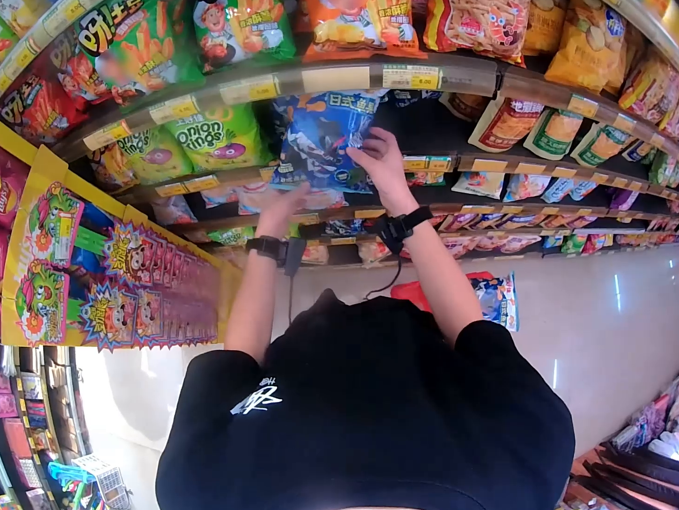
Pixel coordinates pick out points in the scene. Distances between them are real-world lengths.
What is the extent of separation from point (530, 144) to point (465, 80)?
0.34m

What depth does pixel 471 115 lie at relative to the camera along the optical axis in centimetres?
54.3

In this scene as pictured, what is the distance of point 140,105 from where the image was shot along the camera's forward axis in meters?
0.32

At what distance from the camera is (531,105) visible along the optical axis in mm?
399

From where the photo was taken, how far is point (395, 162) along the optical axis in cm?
43.8

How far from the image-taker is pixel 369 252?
4.260 feet

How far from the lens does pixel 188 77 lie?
29.5cm

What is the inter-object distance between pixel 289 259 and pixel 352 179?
0.588 ft

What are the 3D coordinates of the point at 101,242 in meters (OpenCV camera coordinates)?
(-0.492, -0.026, 0.441)

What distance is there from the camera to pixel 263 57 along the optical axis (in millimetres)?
301

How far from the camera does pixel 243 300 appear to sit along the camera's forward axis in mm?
408

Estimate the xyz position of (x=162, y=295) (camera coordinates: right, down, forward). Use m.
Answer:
(-0.456, 0.106, 0.636)

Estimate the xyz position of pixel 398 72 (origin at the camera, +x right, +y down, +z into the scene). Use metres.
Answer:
(0.084, -0.246, 0.325)

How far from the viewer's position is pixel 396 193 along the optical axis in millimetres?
432

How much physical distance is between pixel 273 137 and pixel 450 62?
40.1 centimetres

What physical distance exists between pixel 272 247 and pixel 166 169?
0.30m

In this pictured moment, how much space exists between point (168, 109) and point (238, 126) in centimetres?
12.2
